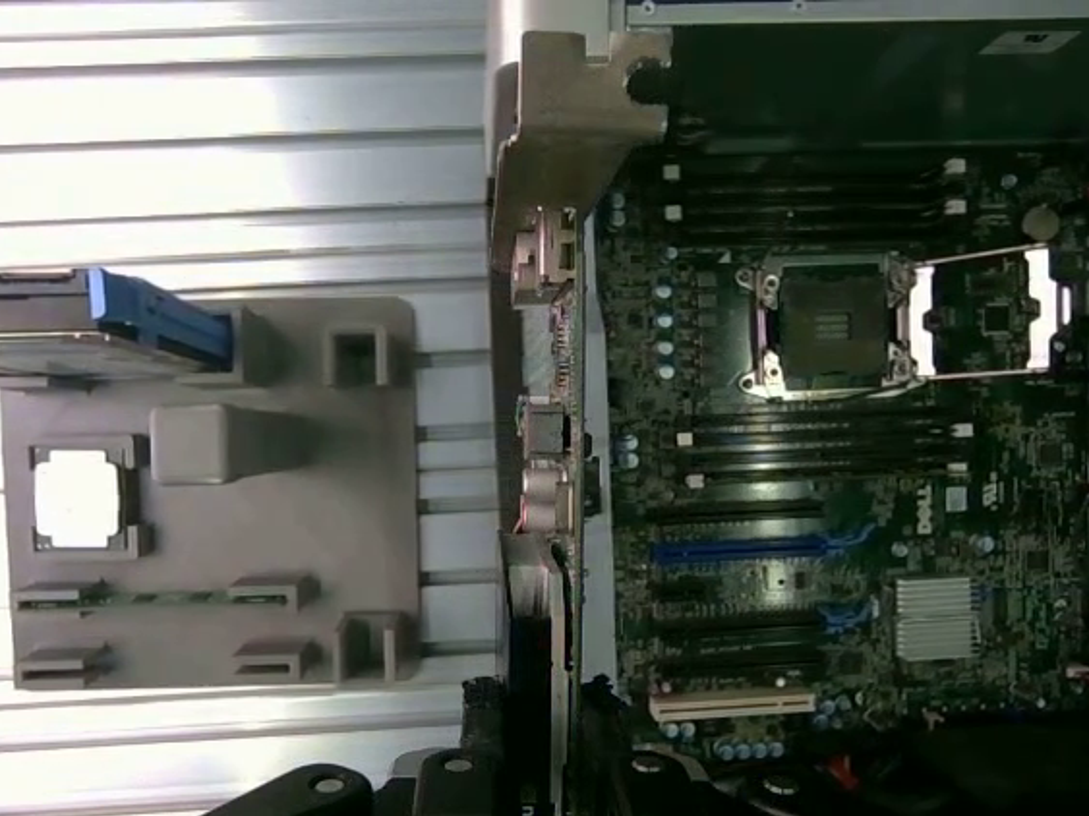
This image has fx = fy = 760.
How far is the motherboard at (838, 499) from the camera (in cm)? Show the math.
Actual size ≈ 30.9 cm
Edge pixels: (832, 736), (847, 155)
Size in pixels = √((847 − 832)² + (736 − 155)²) = 581 px
Distance = focal length × actual size / size in pixels = 760 × 30.9 / 581 = 40.4 cm
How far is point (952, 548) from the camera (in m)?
0.41
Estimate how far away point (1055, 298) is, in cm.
35.5
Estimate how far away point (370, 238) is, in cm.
41.1
